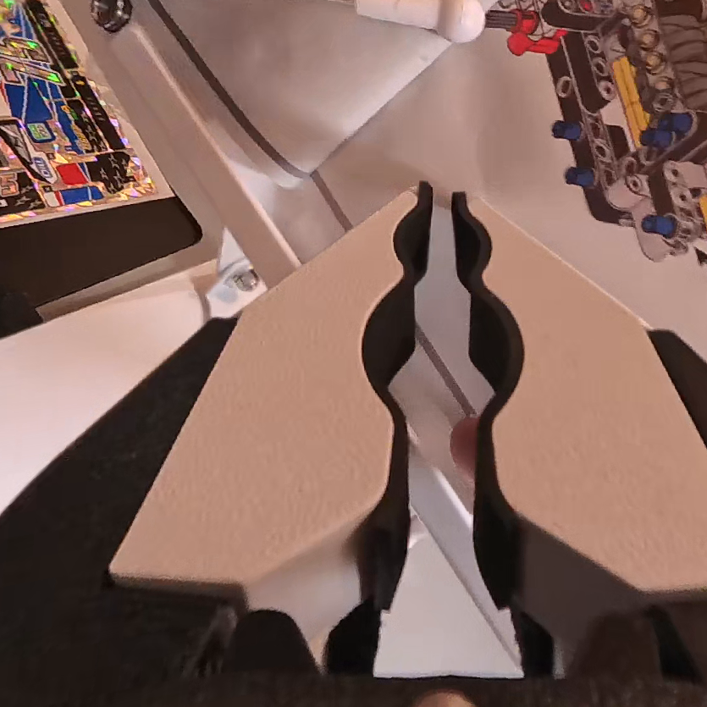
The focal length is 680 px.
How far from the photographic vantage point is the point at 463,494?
5.85 inches

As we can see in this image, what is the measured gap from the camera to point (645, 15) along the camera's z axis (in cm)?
12.0

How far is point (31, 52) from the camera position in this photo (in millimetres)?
355

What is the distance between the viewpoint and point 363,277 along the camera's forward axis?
0.10m

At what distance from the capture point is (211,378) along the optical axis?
91 mm

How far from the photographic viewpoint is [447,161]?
0.14m

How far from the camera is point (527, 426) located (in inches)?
3.14

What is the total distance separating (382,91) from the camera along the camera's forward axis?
0.14 m
